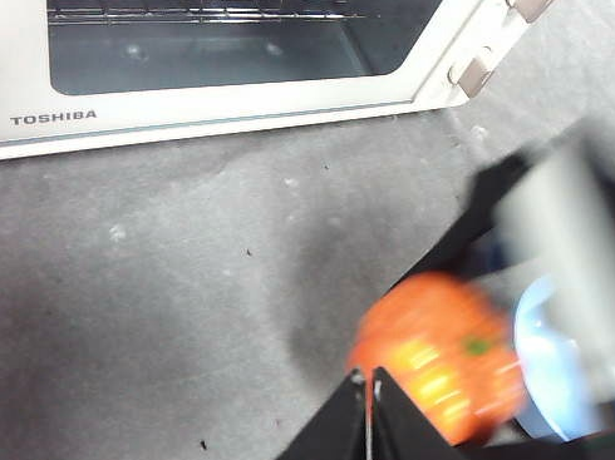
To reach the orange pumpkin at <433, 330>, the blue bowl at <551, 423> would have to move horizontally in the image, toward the left.
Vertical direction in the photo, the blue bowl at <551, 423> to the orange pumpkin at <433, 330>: up.
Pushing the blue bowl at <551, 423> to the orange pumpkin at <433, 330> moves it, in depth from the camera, closer
